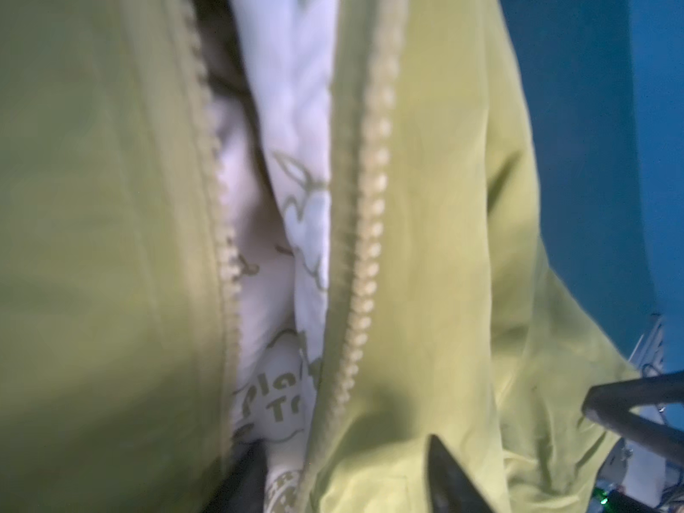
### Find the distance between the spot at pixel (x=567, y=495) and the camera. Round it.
The spot at pixel (x=567, y=495) sits about 0.16 meters away.

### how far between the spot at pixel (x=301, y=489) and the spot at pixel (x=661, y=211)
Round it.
0.52 meters or so.

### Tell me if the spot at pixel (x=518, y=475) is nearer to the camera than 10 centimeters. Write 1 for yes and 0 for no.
0

